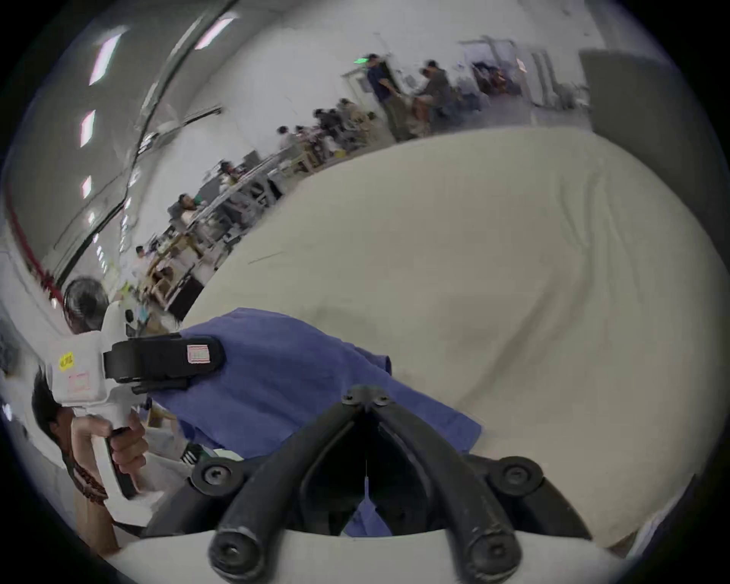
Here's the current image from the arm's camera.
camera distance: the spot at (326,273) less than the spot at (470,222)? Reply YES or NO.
NO
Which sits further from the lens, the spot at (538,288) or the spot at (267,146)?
spot at (267,146)
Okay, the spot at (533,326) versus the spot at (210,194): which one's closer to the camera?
spot at (533,326)
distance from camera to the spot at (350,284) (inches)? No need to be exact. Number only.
16
